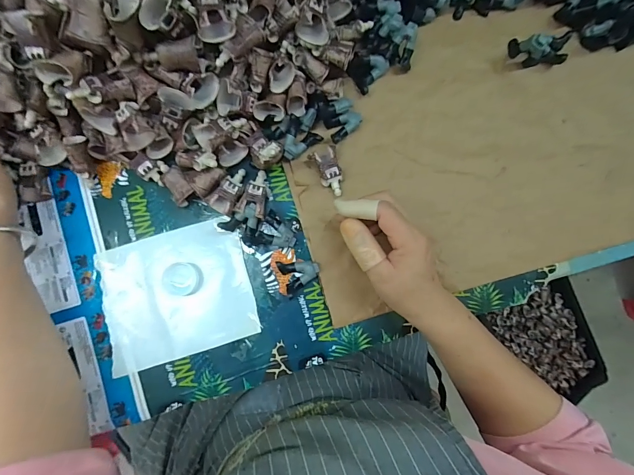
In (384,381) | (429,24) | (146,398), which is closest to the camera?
(146,398)

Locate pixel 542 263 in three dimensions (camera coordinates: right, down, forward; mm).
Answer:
(230, 27, 334)

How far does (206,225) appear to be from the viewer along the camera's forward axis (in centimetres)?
32.7

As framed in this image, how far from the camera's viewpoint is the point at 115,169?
13.04 inches

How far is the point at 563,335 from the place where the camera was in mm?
910

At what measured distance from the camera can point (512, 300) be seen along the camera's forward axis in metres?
0.337

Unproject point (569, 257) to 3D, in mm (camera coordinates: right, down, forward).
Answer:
(259, 21, 335)

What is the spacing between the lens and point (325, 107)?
0.316 metres

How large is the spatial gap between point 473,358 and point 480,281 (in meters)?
0.081

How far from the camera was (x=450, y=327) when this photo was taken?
0.283 m

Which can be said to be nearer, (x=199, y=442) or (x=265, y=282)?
(x=265, y=282)

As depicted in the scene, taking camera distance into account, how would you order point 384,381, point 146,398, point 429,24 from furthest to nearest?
point 384,381 > point 429,24 > point 146,398

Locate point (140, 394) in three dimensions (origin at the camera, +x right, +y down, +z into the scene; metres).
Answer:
(-0.169, 0.150, 0.313)

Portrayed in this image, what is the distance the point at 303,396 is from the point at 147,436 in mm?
222

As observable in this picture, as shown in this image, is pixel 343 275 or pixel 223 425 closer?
pixel 343 275

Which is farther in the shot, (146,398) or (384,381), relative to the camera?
(384,381)

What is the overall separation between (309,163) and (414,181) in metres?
0.110

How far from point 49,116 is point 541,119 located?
485 millimetres

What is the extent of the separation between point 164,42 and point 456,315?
0.341 m

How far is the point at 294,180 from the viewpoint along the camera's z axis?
0.336 metres

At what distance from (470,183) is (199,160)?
0.267 metres

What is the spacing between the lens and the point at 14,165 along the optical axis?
1.019 ft

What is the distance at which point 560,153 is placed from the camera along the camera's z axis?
34.2cm
